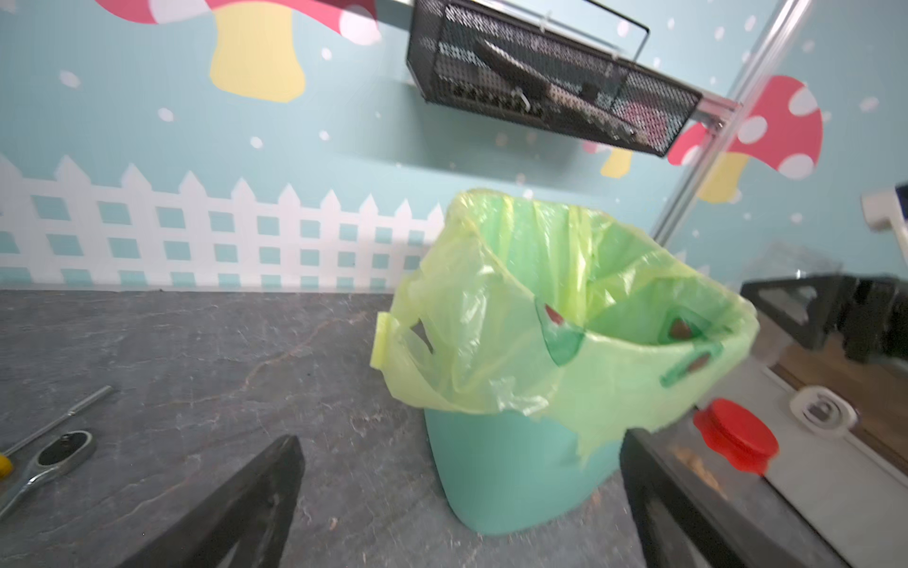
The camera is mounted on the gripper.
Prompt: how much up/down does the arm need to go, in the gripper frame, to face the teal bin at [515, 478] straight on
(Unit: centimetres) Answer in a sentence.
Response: In end-effector coordinates, the vertical delta from the gripper's pointing axis to the teal bin at [515, 478] is 14.9 centimeters down.

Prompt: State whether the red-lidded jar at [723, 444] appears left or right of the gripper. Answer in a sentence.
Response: The side of the gripper that the red-lidded jar at [723, 444] is on is the right.

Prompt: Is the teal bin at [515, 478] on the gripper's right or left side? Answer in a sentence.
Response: Compared with the jaws, the teal bin at [515, 478] is off to the right.

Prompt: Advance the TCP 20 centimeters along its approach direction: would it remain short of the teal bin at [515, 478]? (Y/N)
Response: N

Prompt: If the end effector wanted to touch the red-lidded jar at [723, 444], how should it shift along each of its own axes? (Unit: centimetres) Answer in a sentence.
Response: The fingertips will meet the red-lidded jar at [723, 444] after a gripper-frame move of 28.2 centimeters right, 21.4 centimeters down and 16.1 centimeters forward.

